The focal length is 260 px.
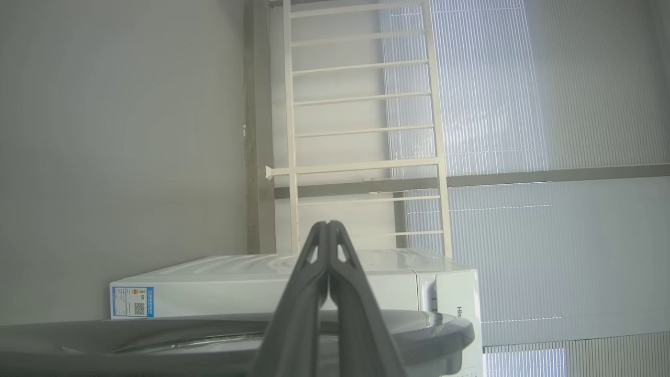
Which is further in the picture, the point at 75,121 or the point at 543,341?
the point at 543,341

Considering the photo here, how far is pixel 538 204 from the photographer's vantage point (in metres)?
1.19

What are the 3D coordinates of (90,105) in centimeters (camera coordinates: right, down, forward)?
(-50.2, -16.2, 50.4)

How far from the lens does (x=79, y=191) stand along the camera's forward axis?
18.82 inches

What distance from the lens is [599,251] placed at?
112.9 cm

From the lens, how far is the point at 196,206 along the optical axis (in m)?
0.81

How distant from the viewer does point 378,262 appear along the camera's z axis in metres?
0.59

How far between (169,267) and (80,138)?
0.37 metres

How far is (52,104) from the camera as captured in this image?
1.421 feet

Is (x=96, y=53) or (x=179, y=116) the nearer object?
(x=96, y=53)

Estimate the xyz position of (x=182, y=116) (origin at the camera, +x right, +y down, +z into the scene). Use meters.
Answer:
(-0.466, -0.208, 0.778)

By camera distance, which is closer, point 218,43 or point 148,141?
point 148,141

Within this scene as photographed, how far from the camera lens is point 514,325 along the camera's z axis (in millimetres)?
1133

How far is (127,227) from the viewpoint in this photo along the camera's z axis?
57.4 cm

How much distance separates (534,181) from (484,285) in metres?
0.55

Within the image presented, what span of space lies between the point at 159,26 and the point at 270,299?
79.2cm

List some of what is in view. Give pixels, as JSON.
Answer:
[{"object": "white rack", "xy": [361, 131]}]

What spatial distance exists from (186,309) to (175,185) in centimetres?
37.2
